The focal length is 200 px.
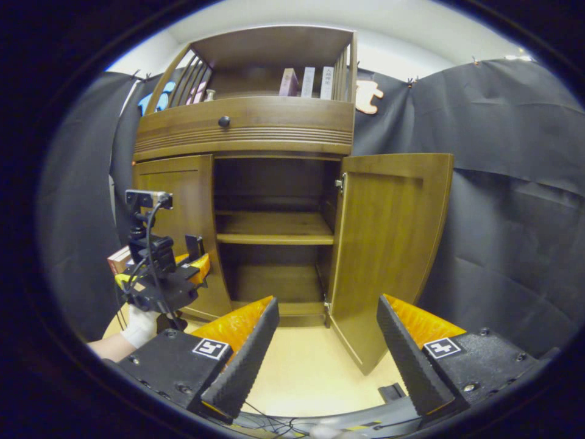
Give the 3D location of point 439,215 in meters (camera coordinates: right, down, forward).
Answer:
(0.152, -0.006, 0.160)

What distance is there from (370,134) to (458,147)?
19.48 inches

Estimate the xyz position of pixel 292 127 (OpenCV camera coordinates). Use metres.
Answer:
(-0.007, -0.229, 0.386)

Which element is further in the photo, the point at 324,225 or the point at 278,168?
the point at 278,168

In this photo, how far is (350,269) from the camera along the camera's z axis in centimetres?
39.3

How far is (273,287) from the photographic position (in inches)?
27.31

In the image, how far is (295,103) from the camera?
371 mm

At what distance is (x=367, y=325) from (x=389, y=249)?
19.4 centimetres

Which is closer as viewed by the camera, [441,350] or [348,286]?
[441,350]

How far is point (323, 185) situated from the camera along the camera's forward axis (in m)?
0.685

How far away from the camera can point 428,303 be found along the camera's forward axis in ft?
2.447

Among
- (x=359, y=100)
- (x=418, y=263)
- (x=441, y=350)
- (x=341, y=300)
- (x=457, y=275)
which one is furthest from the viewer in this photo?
(x=359, y=100)

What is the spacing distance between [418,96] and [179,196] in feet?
4.382

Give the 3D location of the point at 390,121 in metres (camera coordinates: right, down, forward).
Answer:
(0.547, -0.676, 0.905)

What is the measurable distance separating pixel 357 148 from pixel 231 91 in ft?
2.399

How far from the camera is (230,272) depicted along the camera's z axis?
0.789 meters

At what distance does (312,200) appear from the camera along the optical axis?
80.7cm

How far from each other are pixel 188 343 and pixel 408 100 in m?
1.457

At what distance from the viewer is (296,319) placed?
0.617 m

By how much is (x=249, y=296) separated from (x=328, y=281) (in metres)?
0.306

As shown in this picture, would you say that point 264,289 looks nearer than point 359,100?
Yes

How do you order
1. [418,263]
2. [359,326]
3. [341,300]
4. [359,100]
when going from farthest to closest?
1. [359,100]
2. [341,300]
3. [359,326]
4. [418,263]

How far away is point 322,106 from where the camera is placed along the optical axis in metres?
0.373
